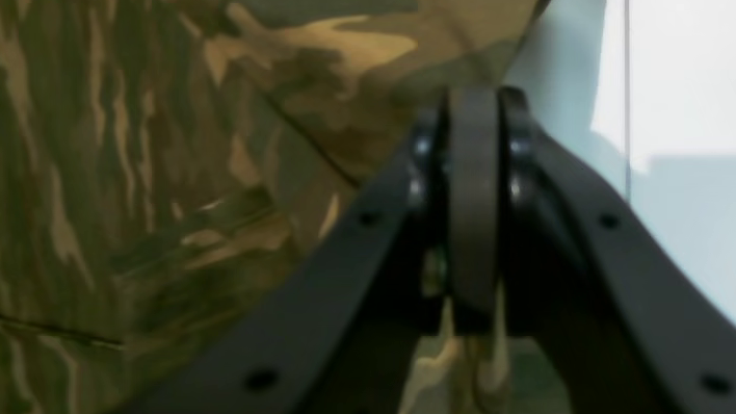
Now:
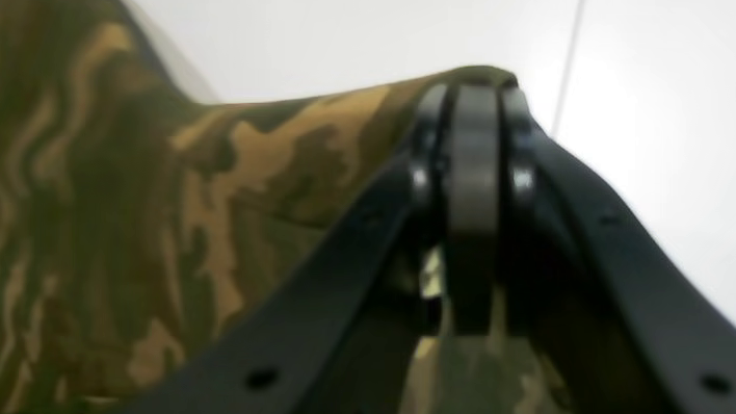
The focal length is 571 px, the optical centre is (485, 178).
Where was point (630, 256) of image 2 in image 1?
on the gripper
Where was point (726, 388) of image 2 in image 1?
on the gripper
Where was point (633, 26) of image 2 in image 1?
out of view
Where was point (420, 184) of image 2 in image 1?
on the gripper
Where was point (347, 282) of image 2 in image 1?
on the gripper
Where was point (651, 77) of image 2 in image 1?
out of view
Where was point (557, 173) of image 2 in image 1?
on the gripper
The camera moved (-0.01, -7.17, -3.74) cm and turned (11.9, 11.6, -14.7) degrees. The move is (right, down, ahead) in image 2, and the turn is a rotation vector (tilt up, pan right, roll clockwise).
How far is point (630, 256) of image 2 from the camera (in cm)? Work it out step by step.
In image 1: it moves with the camera, so can't triangulate
Depth by eye ≈ 7.5 cm
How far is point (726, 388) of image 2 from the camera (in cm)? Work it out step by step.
In image 1: it moves with the camera, so can't triangulate
Depth by eye ≈ 5.7 cm
